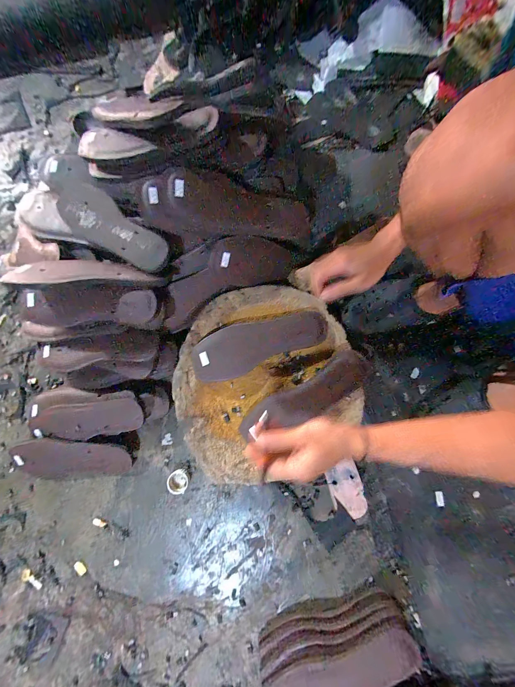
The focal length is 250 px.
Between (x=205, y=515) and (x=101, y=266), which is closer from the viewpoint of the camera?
(x=101, y=266)

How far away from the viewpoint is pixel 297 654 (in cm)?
40.3

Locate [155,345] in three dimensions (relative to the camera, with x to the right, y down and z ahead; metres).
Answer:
(-0.196, 0.004, 0.475)

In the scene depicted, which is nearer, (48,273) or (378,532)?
(48,273)

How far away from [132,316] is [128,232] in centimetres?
14.6

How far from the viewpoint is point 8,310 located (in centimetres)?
62.7

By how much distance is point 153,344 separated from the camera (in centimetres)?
47.3

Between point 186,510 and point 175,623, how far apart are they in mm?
192

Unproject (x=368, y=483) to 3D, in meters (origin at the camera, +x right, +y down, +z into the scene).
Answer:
(0.218, 0.277, 0.489)

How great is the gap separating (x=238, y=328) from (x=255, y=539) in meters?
0.414

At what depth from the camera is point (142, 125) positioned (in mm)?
379

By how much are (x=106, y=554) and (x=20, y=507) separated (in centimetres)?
21.3

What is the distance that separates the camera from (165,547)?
0.494m

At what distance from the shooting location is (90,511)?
20.13 inches

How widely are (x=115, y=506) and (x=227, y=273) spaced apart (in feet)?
1.737

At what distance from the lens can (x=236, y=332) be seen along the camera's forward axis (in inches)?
19.25

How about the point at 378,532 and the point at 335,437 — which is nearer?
the point at 335,437

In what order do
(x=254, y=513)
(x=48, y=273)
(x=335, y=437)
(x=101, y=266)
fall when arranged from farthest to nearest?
1. (x=254, y=513)
2. (x=101, y=266)
3. (x=48, y=273)
4. (x=335, y=437)

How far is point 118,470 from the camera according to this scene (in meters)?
0.515

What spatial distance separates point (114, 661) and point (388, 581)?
1.760ft

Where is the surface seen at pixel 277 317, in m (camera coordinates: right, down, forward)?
(0.039, -0.052, 0.493)

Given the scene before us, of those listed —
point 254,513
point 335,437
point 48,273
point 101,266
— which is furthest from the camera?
point 254,513

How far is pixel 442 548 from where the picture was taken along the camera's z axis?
460 mm
